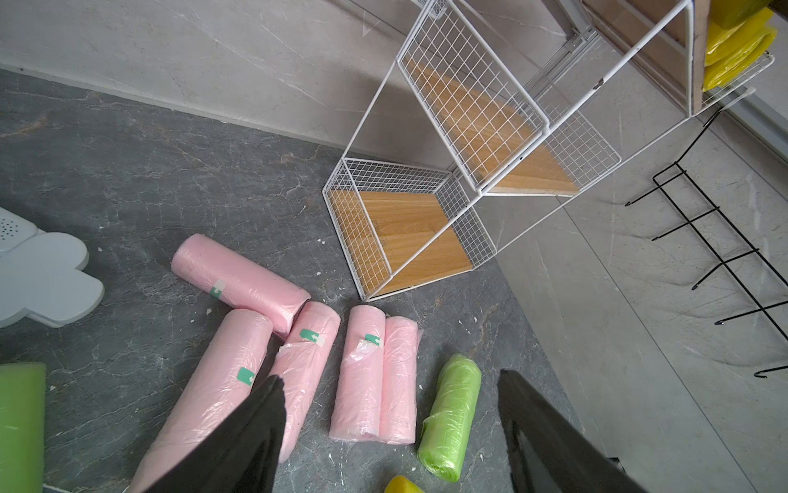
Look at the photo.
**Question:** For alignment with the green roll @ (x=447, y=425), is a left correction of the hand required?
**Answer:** No

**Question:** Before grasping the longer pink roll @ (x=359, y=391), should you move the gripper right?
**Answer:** No

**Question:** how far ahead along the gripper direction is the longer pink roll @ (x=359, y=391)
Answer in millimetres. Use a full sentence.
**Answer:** Measured along the approach axis, the fingertips are short of the longer pink roll @ (x=359, y=391) by 132 mm.

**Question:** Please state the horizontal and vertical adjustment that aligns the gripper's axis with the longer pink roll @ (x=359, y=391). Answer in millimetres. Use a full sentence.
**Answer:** To line the gripper up with the longer pink roll @ (x=359, y=391) in its own frame, it should move 36 mm left and 185 mm down.

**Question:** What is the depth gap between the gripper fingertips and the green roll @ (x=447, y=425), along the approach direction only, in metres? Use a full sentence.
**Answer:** The approach depth from the fingertips to the green roll @ (x=447, y=425) is about 0.14 m.

